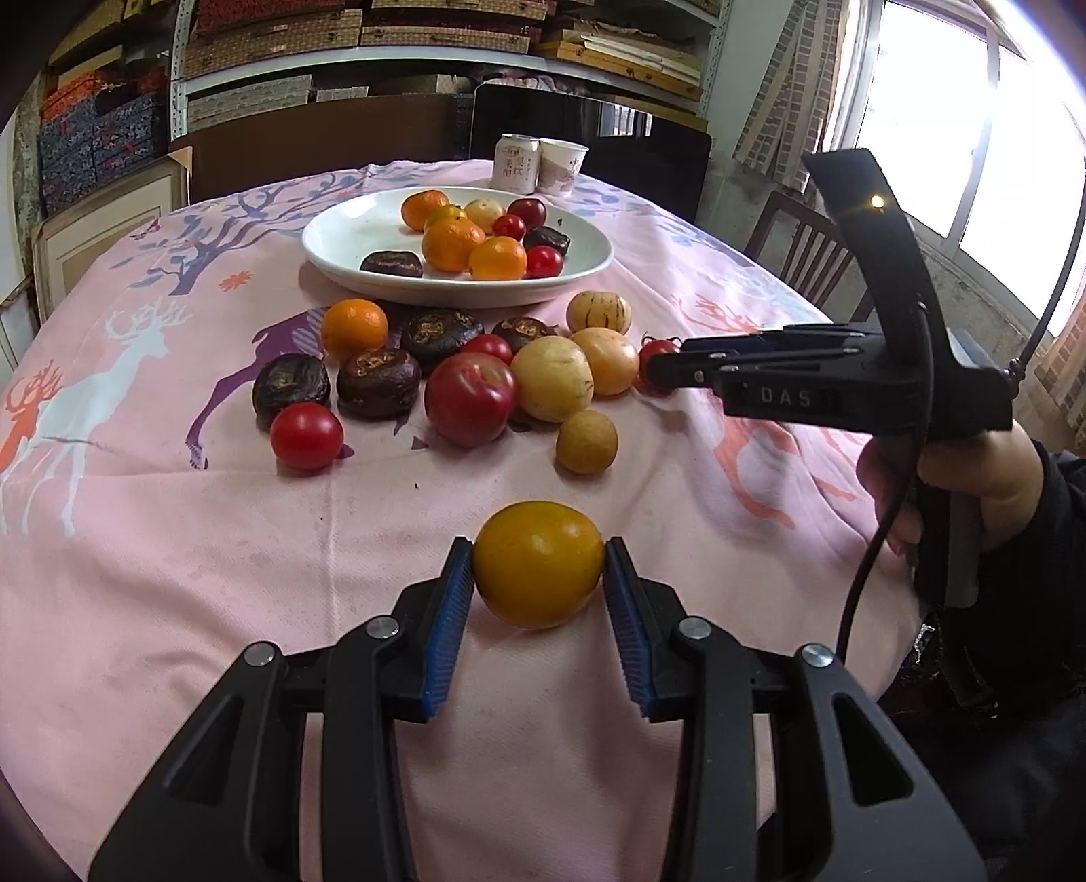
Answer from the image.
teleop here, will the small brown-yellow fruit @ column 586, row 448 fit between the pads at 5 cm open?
Yes.
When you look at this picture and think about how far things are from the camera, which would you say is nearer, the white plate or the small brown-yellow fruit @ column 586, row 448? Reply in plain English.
Going with the small brown-yellow fruit.
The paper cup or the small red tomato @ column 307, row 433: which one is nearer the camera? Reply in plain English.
Should be the small red tomato.
